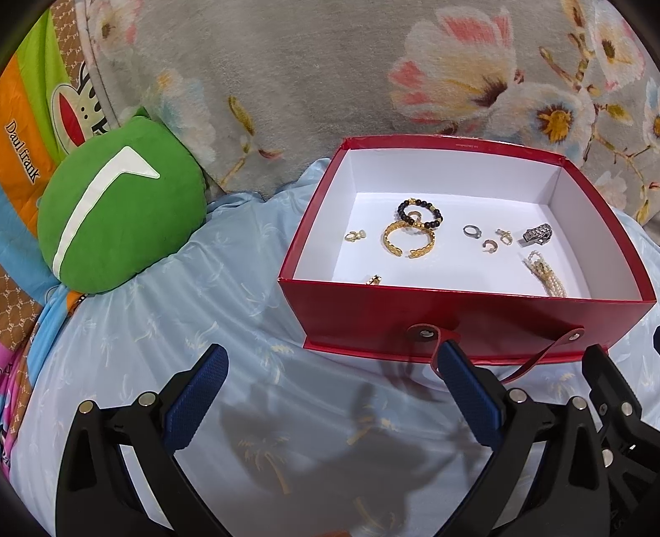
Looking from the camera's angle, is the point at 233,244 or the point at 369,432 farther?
the point at 233,244

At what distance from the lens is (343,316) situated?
6.68 inches

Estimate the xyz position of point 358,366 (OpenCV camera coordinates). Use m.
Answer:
(0.023, 0.079, 0.196)

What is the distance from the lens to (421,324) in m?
0.157

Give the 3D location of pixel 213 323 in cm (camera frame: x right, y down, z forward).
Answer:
(-12.4, 5.8, 24.9)

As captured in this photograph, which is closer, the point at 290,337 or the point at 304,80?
the point at 290,337

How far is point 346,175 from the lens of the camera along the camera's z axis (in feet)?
1.035

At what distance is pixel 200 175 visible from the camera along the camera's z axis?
394mm

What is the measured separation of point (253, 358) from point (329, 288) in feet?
0.376

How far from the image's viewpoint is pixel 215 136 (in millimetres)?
351

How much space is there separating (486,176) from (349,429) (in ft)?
1.127

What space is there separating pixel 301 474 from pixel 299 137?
0.404m

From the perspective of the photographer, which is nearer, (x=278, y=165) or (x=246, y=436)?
(x=246, y=436)

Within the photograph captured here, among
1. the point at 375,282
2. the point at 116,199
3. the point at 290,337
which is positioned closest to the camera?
the point at 290,337

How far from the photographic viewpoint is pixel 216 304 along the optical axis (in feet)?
0.873

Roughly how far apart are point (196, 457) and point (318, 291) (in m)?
0.173

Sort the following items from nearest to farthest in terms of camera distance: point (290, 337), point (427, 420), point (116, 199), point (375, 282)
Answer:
point (427, 420) < point (290, 337) < point (375, 282) < point (116, 199)

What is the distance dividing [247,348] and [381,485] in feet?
0.540

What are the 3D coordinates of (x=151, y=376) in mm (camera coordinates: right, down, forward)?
(-187, 113, 203)

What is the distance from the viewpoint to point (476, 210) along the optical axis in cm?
30.3

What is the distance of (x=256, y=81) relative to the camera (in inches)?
10.91

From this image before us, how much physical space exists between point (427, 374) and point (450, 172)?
26.3 cm

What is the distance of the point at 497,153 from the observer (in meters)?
0.261
